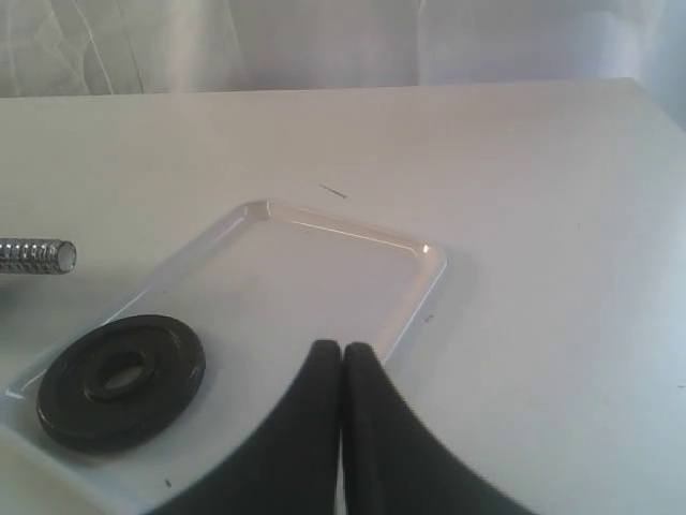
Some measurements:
Measured against the claw, the white tray at column 354, row 241 lies right.
The side offset from the fingertips to the black plate at column 120, row 381 works out to 0.13 meters left.
Aligning the fingers with the black plate at column 120, row 381, as seen in the wrist camera, takes a vertical move of 0.13 meters down.
